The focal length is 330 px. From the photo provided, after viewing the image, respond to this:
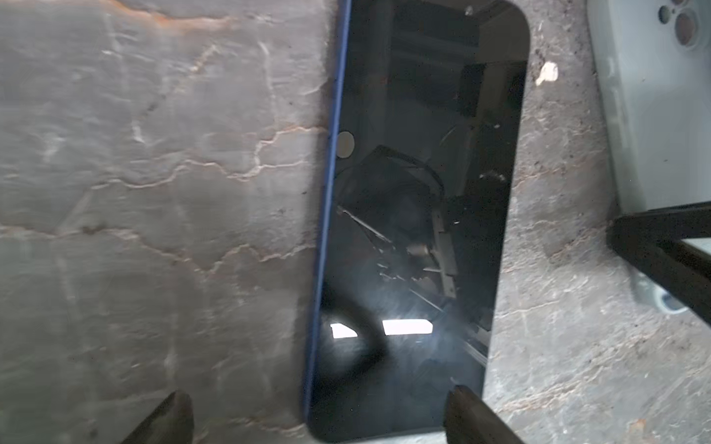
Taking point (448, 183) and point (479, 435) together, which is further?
point (448, 183)

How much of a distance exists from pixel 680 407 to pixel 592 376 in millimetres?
78

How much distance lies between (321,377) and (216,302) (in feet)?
0.139

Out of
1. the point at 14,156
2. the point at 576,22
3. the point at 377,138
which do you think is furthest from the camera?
the point at 576,22

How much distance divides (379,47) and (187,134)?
0.222 feet

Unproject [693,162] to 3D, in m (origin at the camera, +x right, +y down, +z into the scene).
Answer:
(0.175, -0.029, 0.195)

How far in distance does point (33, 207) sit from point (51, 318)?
28mm

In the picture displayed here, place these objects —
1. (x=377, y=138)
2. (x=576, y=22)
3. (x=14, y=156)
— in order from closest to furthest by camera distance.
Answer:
(x=14, y=156) → (x=377, y=138) → (x=576, y=22)

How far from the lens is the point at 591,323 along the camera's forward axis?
169 mm

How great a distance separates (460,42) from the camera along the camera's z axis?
0.126 meters

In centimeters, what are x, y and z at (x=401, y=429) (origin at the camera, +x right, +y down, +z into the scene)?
(1.7, 7.2, 12.6)

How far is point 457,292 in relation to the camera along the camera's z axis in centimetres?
13.3

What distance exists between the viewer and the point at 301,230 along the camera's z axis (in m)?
0.107

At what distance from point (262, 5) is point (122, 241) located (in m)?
0.077

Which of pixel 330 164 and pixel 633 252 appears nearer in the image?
pixel 330 164

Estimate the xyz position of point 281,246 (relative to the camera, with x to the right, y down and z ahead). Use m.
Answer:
(-0.024, 0.007, 0.105)

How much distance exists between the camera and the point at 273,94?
3.99 inches

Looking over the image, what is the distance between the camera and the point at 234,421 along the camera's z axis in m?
0.102

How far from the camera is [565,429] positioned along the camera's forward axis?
6.55 inches

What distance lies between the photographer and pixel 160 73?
88 millimetres

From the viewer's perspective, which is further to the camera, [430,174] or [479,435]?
[430,174]

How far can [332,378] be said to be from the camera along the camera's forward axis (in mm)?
113

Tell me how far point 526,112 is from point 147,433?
0.535ft
